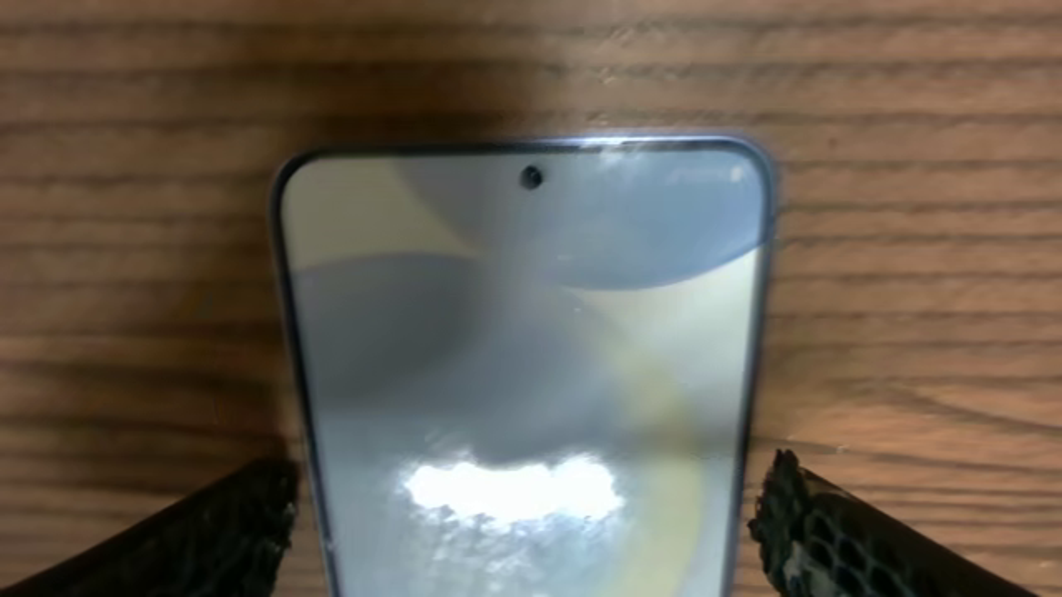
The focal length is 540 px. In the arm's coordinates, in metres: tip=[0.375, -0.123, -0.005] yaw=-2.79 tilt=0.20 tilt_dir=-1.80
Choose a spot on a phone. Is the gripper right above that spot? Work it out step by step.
Phone: at (521, 279)
Spot straight below the gripper: (524, 477)
Gap right in the picture ≈ 0.000 m
Gap up in the picture ≈ 0.036 m
Picture right, in the arm's axes = (cos(yaw), sin(yaw)) = (cos(-2.79), sin(-2.79)) = (-0.939, -0.344)
Picture up, in the arm's axes = (-sin(yaw), cos(yaw)) = (0.344, -0.939)
Move = gap right × picture right + gap up × picture up = 0.000 × (-0.939, -0.344) + 0.036 × (0.344, -0.939) = (0.012, -0.034) m
Target = tip + move = (0.375, -0.123) + (0.012, -0.034) = (0.387, -0.157) m
Distance to move = √(0.012² + (-0.034)²) = 0.036 m
Lined up (within 0.02 m)? 0.036 ≥ 0.02, so no
